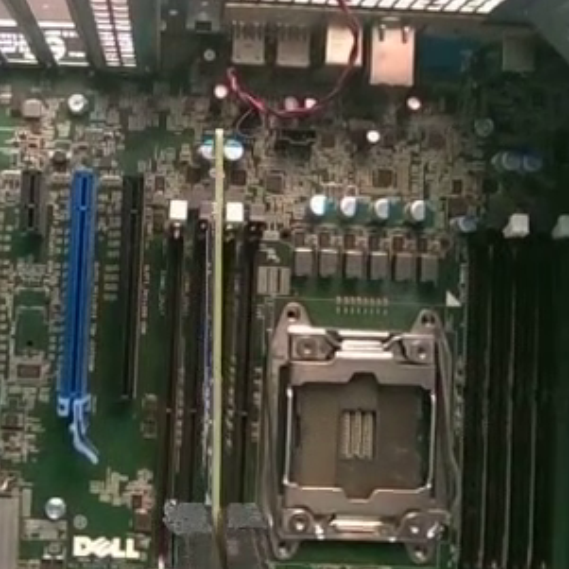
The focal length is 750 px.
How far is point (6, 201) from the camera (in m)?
0.309
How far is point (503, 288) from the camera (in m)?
0.309
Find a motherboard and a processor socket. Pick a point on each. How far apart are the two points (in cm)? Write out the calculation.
Motherboard: at (53, 263), depth ≈ 30.8 cm
Processor socket: at (356, 437), depth ≈ 30.3 cm
Offset across the image ≈ 14.3 cm
Depth offset = 30.8 - 30.3 = 0.5 cm
Total distance = sqrt(offset across the image^2 + depth offset^2) = sqrt(14.3^2 + 0.5^2) = 14.3 cm
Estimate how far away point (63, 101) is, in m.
0.312
